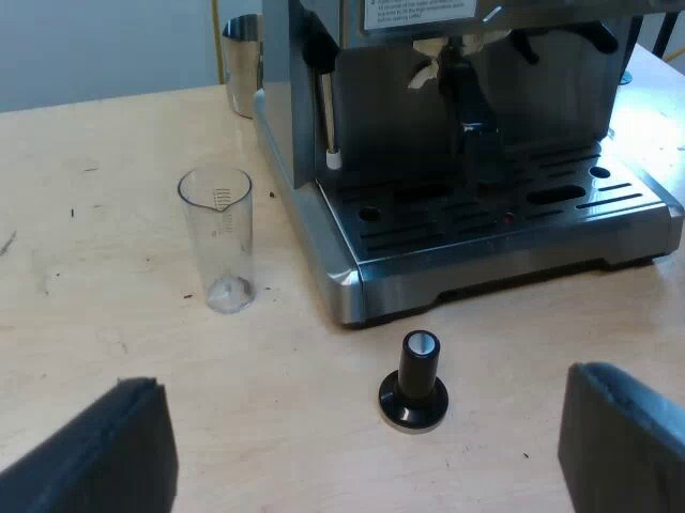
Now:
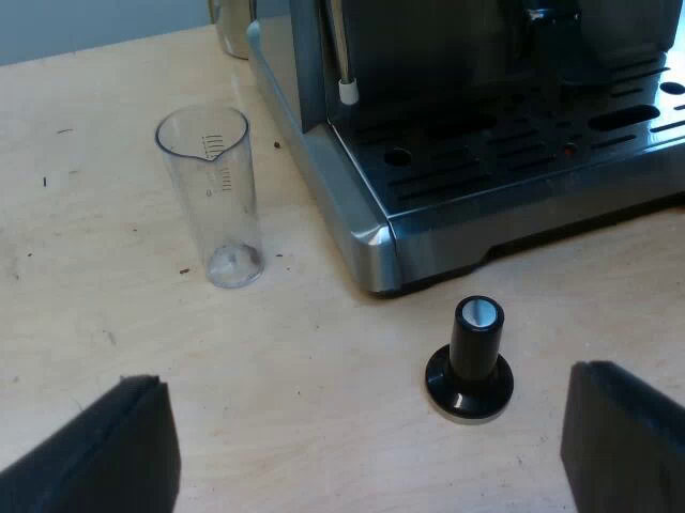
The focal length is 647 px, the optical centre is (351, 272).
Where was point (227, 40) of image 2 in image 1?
[235, 99]
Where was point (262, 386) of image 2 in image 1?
[246, 393]
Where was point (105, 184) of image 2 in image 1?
[124, 218]
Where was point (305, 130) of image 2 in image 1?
[296, 187]
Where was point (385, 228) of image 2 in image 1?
[355, 272]
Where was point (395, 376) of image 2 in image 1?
[355, 392]
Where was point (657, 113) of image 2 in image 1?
[584, 193]
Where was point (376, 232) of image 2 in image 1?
[347, 274]
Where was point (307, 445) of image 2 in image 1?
[280, 442]
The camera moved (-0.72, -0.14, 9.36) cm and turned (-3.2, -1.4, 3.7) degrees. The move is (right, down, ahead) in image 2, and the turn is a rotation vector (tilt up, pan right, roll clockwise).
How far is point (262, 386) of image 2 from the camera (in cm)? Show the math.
In image 1: (246, 393)
Lens distortion: small
Corrected for the turn = (246, 393) rotated by (3.2, 1.4, -3.7) degrees = (270, 362)
Disparity in y = 362 - 386 = -24 px
Pixels from centre = 362 - 272 = 90 px
Depth = (focal length * move down - pixels from centre * move ahead) / disparity = (647 * (-0.14) - 90 * 9.36) / (-24) = (-90.58 - 842.4) / (-24) = -932.98 / (-24) = 38.9 cm
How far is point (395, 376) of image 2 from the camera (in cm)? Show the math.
In image 1: (355, 392)
Lens distortion: small
Corrected for the turn = (355, 392) rotated by (3.2, 1.4, -3.7) degrees = (377, 354)
Disparity in y = 354 - 376 = -22 px
Pixels from centre = 354 - 272 = 82 px
Depth = (focal length * move down - pixels from centre * move ahead) / disparity = (647 * (-0.14) - 82 * 9.36) / (-22) = (-90.58 - 767.52) / (-22) = -858.1 / (-22) = 39.0 cm
